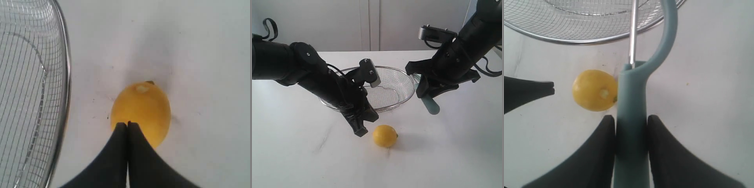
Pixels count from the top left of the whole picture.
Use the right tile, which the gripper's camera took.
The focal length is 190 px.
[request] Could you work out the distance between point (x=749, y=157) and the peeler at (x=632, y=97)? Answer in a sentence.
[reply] It's about 8.7 in.
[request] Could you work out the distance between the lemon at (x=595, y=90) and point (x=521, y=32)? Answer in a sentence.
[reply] It's about 5.0 in.
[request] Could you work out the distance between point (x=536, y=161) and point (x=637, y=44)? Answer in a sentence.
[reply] It's about 10.9 in.
